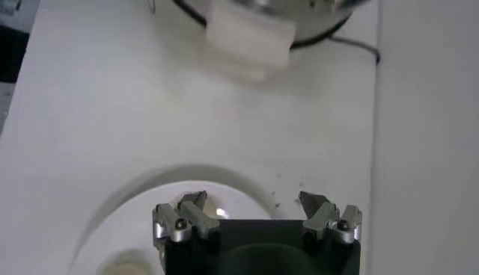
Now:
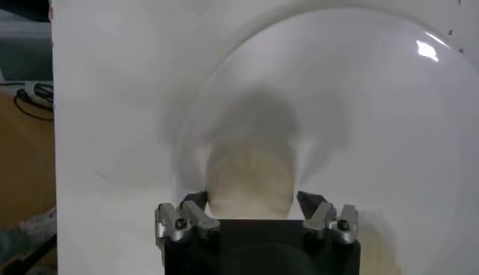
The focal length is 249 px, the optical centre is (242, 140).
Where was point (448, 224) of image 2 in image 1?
out of view
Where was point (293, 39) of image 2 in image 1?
[170, 192]
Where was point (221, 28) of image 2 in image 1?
[126, 174]
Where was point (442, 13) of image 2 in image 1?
[269, 179]
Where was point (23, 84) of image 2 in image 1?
out of view
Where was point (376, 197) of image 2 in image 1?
out of view
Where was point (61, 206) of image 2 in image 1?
out of view
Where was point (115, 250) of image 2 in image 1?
out of view
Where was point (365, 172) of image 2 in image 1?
out of view
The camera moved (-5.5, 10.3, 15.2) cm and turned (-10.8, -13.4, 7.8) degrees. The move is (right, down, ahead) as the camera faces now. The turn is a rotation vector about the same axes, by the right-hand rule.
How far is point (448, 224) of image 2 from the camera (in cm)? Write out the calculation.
In image 1: out of view, so can't triangulate
Estimated depth ≈ 25.4 cm
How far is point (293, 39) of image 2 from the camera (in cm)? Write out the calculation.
In image 1: (170, 192)
Lens distortion: small
Without the rotation = (170, 192) rotated by (10.8, 13.4, -7.8) degrees = (235, 148)
Shift in y = 148 − 39 = 109 px
Pixels from centre = 148 − 140 = 8 px
Depth = (focal length × move down − pixels from centre × move ahead) / shift = (249 × 10.3 − 8 × 15.2) / 109 = (2564.7 − 121.6) / 109 = 2443.1 / 109 = 22.4 cm
